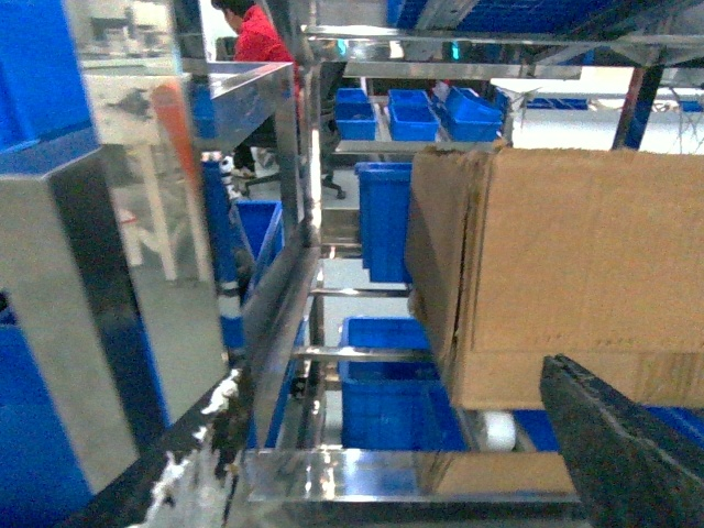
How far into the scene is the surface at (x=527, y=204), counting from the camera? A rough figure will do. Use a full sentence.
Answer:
The z-distance from the camera to the surface at (x=527, y=204) is 29 cm.
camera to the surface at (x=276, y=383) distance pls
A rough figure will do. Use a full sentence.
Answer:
The image puts the surface at (x=276, y=383) at a depth of 43 cm.
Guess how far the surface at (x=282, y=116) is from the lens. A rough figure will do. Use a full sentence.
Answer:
The estimated depth of the surface at (x=282, y=116) from the camera is 84 cm.
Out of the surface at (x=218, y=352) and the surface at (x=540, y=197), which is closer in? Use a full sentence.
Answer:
Of the surface at (x=218, y=352) and the surface at (x=540, y=197), the camera is closer to the surface at (x=218, y=352).
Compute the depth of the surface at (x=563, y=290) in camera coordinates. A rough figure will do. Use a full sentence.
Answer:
The surface at (x=563, y=290) appears at a camera distance of 31 cm.
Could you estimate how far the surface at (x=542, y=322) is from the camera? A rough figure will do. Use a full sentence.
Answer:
Relative to the camera, the surface at (x=542, y=322) sits at a depth of 32 cm.
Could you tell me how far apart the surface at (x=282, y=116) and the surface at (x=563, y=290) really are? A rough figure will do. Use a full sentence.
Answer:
The segment joining the surface at (x=282, y=116) and the surface at (x=563, y=290) has a length of 68 cm.
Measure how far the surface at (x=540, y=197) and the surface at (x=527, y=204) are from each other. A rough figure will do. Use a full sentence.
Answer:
The actual distance between the surface at (x=540, y=197) and the surface at (x=527, y=204) is close to 1 cm.
